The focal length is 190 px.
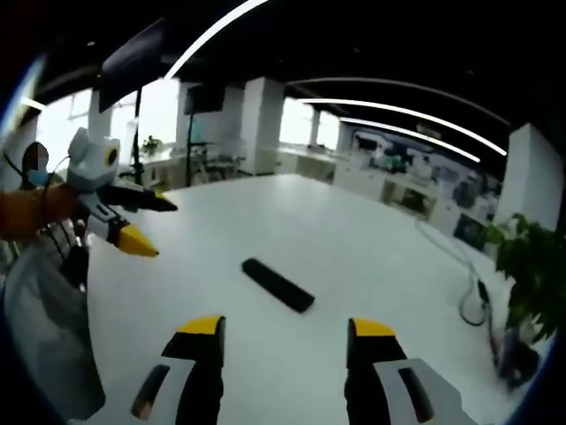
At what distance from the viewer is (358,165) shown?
2.53 meters

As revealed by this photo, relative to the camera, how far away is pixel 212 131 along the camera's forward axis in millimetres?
3225

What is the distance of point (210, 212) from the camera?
554mm

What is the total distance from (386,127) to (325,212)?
4.62 metres

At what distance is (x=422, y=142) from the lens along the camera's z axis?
3109 millimetres

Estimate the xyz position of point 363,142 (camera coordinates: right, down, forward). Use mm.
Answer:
(1966, -2106, 4021)

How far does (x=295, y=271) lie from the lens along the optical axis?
0.37m

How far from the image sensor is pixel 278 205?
0.67 metres

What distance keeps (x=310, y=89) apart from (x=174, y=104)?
3.15 meters

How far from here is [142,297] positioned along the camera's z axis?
23.5 centimetres

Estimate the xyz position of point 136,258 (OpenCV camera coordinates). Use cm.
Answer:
(-32.5, 7.1, 31.0)

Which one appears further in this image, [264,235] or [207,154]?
[207,154]

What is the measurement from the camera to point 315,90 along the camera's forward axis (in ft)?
12.11

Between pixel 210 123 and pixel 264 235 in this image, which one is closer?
pixel 264 235

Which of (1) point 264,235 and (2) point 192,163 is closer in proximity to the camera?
(1) point 264,235

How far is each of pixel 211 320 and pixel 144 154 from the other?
3.09 m

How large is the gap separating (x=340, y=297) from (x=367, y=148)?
463.2 centimetres

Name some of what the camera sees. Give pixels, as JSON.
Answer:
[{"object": "cable", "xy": [469, 301]}]
